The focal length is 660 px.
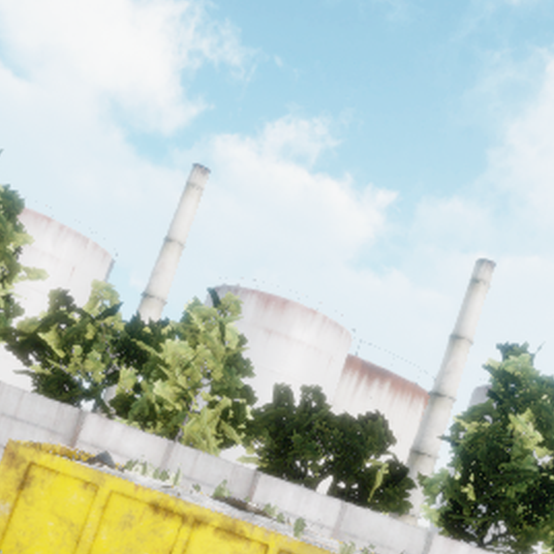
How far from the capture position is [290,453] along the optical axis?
25.3 metres

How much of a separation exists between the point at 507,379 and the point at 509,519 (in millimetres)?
5105

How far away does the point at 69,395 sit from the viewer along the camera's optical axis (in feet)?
77.6

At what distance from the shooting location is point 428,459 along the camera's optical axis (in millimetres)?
49253

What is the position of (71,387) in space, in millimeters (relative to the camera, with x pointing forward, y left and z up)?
(25007, 8016, -4400)

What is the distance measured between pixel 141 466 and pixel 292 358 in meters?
35.8

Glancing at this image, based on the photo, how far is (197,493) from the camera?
16183 millimetres

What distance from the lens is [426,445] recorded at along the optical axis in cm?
4960

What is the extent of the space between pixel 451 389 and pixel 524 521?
91.7ft

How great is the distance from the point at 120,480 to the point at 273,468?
12849 mm

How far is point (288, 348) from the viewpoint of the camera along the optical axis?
51.4m

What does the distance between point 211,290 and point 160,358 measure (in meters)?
2.99

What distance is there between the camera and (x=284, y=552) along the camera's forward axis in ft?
41.6

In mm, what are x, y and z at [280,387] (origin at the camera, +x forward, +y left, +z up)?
(24972, -106, -4363)

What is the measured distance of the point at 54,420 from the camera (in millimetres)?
19876

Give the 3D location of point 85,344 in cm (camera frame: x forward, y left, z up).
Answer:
(2677, 787, -290)

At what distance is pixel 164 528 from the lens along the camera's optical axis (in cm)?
1261
